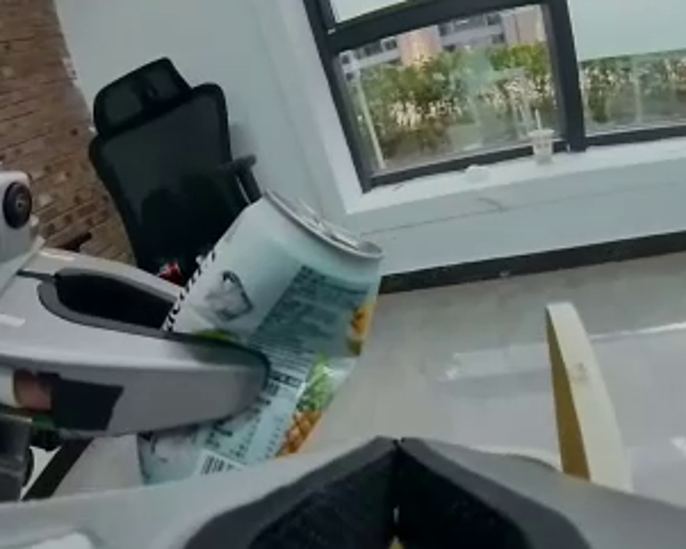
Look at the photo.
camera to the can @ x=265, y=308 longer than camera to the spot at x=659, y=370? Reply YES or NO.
NO

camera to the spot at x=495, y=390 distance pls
about 84.6 centimetres

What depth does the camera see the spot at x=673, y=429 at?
about 52.0 centimetres

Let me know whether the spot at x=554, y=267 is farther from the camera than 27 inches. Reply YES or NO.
YES

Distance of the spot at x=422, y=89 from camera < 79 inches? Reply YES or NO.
YES

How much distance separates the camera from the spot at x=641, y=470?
about 49.5 centimetres

